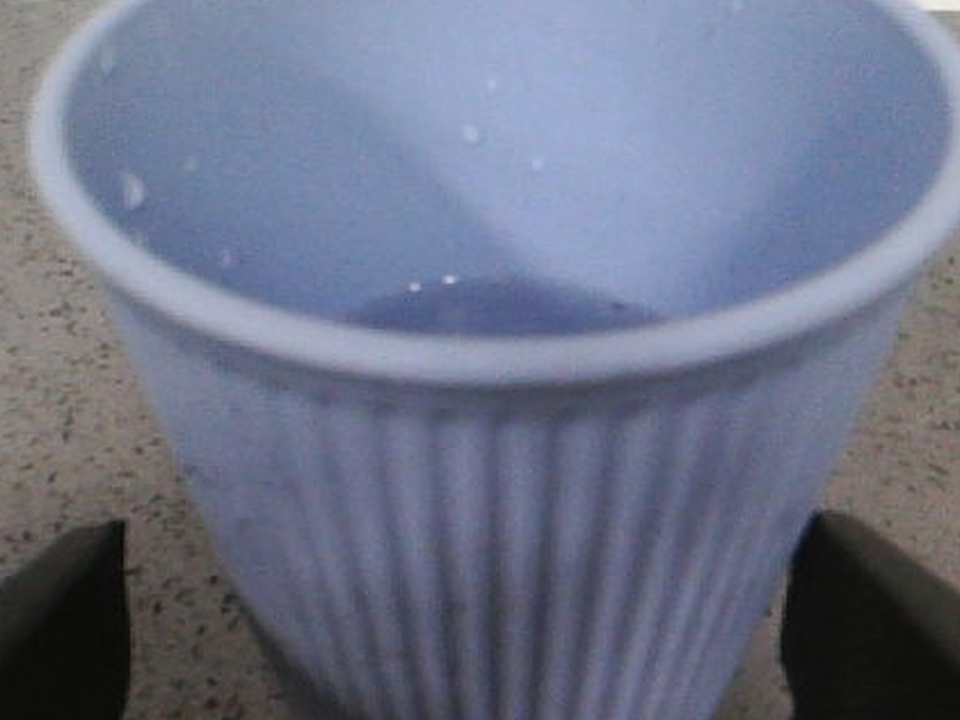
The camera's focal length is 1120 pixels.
how far left right up down to get on the light blue ribbed cup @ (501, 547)
A) right 1 millimetre / up 24 millimetres
B) right 1 millimetre / down 24 millimetres
=> A
